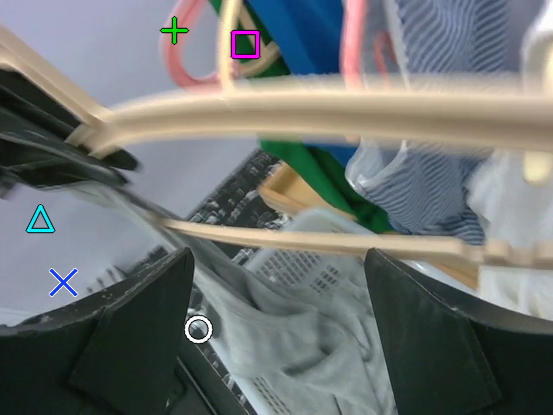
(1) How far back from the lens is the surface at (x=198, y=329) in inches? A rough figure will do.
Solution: 24
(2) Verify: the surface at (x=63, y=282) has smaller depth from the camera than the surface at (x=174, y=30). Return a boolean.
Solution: false
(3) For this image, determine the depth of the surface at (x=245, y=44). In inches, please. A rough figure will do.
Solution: 12
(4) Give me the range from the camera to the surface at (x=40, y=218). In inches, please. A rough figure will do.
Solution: 27
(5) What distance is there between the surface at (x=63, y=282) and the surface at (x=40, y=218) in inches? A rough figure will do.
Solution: 7
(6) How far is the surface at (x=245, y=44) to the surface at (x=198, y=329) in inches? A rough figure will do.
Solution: 20
